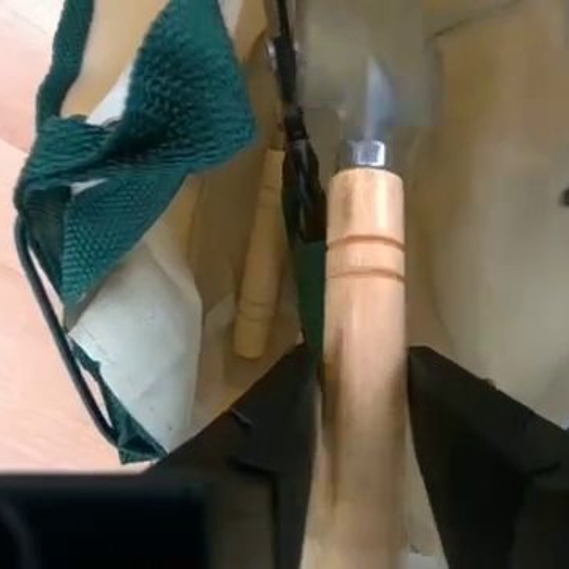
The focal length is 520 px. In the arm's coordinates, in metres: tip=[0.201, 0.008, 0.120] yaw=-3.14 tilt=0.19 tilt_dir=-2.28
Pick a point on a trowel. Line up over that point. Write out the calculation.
Trowel: pixel (359, 285)
Spot straight below the gripper: (368, 371)
Gap right in the picture ≈ -0.004 m
Gap up in the picture ≈ 0.020 m
Picture right, in the arm's axes = (cos(yaw), sin(yaw)) = (cos(-3.14), sin(-3.14)) = (-1.000, -0.002)
Picture up, in the arm's axes = (-sin(yaw), cos(yaw)) = (0.002, -1.000)
Move = gap right × picture right + gap up × picture up = -0.004 × (-1.000, -0.002) + 0.020 × (0.002, -1.000) = (0.004, -0.020) m
Target = tip + move = (0.201, 0.008) + (0.004, -0.020) = (0.205, -0.012) m
Length of the move = √(0.004² + (-0.020)²) = 0.02040 m
Lined up before the move (within 0.02 m)? 0.02040 ≥ 0.02, so no
